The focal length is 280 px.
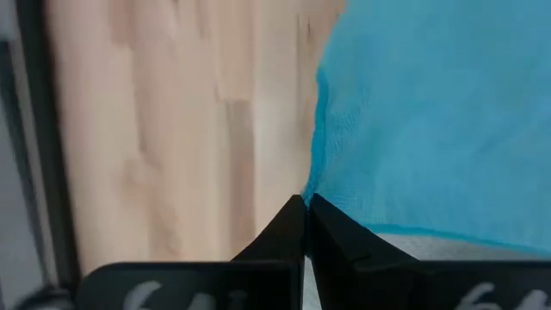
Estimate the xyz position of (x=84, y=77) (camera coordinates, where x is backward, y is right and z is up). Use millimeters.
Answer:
(-304, -213, 88)

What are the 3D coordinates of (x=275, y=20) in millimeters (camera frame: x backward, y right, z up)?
(-267, -2, 133)

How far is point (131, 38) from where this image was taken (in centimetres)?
29.0

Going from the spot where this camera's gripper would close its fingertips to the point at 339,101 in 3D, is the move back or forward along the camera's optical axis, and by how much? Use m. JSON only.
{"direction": "forward", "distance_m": 0.150}

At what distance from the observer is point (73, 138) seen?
319mm

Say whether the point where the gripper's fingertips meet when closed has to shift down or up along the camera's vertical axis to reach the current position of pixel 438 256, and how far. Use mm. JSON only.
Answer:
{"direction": "down", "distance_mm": 80}

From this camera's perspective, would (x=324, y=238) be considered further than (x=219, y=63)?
No

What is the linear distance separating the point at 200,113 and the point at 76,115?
0.148 meters

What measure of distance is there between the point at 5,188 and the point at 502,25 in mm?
538

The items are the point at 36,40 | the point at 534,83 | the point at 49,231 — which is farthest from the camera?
the point at 49,231

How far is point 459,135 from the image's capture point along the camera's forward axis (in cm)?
25.5

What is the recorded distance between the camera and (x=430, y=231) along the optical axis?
273mm

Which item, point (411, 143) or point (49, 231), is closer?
point (411, 143)

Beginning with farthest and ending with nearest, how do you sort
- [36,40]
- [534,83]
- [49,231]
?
[49,231]
[36,40]
[534,83]

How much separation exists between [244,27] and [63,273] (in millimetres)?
362

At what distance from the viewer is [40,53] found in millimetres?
294

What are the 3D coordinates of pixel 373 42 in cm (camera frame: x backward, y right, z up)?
(-25.1, 8.6, 10.4)

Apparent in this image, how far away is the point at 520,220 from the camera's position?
0.260 meters

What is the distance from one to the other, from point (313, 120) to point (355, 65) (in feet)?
0.209

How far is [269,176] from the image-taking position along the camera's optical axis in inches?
11.62

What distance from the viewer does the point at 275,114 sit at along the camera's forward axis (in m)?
0.283

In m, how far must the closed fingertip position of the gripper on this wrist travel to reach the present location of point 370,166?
0.175

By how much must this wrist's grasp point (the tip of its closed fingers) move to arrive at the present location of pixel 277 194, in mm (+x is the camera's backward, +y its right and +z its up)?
(-188, -11, -19)

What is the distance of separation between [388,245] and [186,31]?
288 millimetres

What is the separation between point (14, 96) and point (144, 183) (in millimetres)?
168

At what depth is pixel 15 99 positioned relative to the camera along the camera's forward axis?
0.303 m

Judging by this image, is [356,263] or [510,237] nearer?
[356,263]
